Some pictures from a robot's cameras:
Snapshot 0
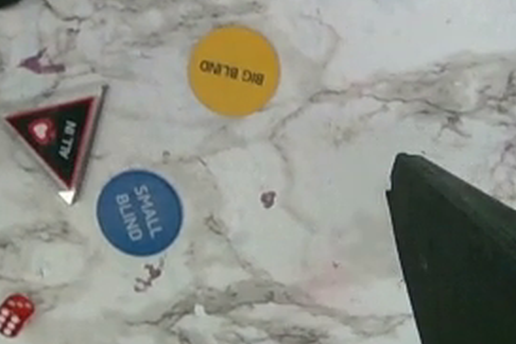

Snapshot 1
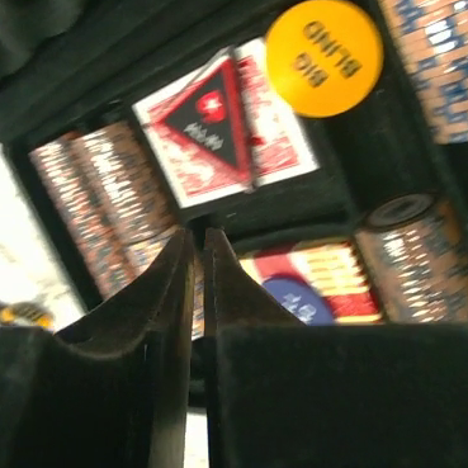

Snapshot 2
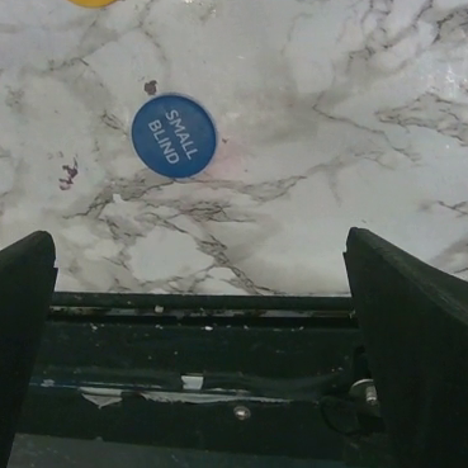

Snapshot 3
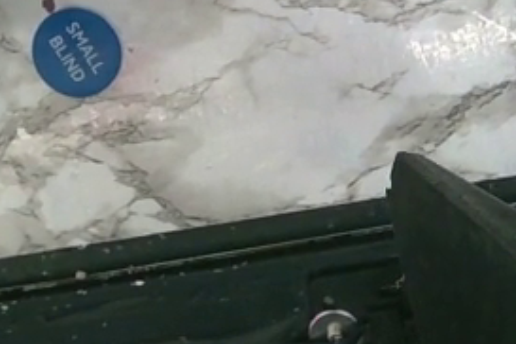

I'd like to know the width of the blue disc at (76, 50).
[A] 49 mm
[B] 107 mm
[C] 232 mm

A

